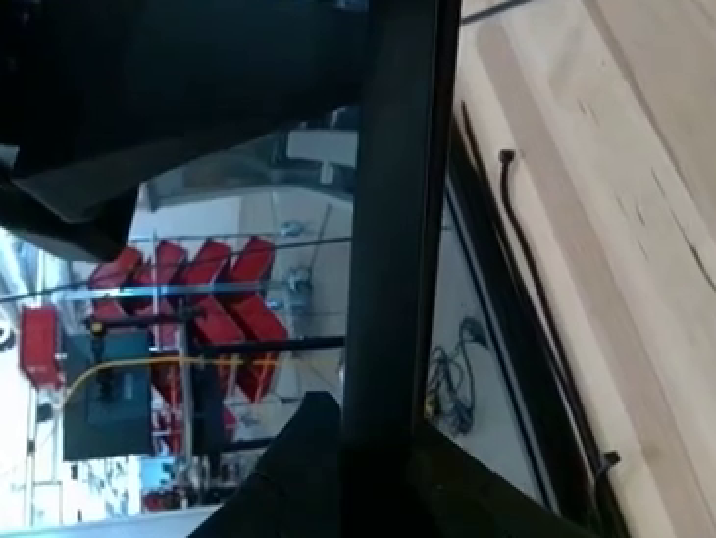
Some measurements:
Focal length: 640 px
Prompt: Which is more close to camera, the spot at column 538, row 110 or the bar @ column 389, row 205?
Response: bar @ column 389, row 205

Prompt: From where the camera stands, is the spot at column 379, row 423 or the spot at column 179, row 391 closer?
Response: spot at column 379, row 423

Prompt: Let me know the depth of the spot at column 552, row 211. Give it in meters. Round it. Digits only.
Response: 0.4

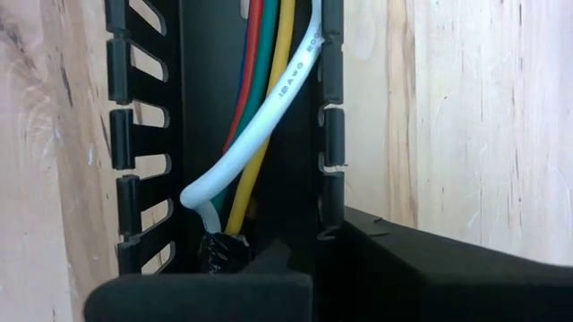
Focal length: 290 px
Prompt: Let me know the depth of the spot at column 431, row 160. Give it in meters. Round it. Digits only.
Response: 0.1

